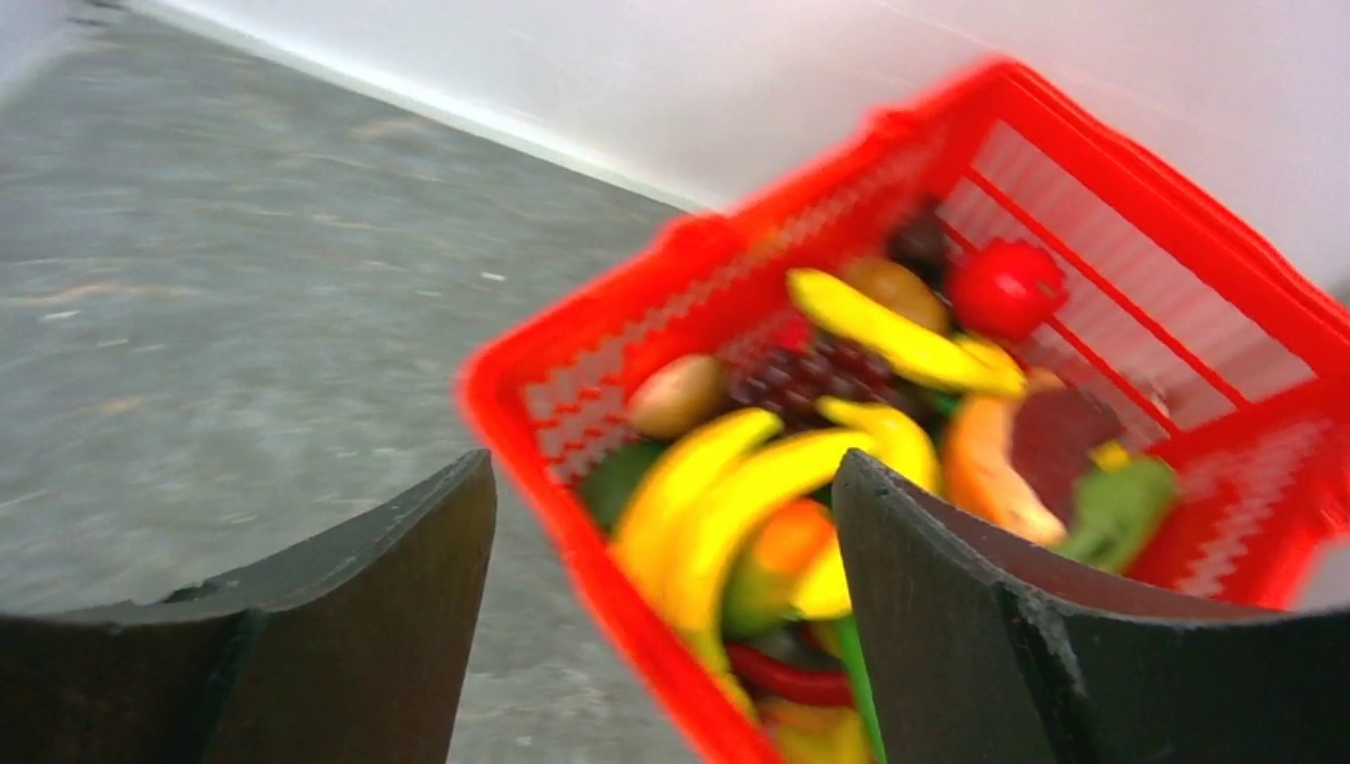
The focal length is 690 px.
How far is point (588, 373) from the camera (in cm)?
35.7
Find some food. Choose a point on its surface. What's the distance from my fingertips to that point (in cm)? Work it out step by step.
Where the fingertips would meet: at (664, 462), depth ≈ 15.0 cm
Food: at (677, 398), depth ≈ 42.0 cm
Forward = object depth - fingertip depth = 42.0 - 15.0 = 27.0 cm
Right of the fingertips ≈ 0.5 cm
Down from the fingertips ≈ -0.8 cm
Distance = sqrt(forward^2 + right^2 + down^2) = sqrt(27.0^2 + 0.5^2 + (-0.8)^2) = 27.0 cm
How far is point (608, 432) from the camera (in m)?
0.431
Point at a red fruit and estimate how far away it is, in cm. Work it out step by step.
Position in the image: (1005, 287)
Edge pixels: (974, 253), (1037, 326)
Size in pixels = sqrt((1037 - 974)^2 + (326 - 253)^2) = 96 px
True size ≈ 6.8 cm
Distance from the camera = focal length * true size / size in pixels = 690 * 6.8 / 96 = 48.9 cm
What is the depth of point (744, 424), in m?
0.401
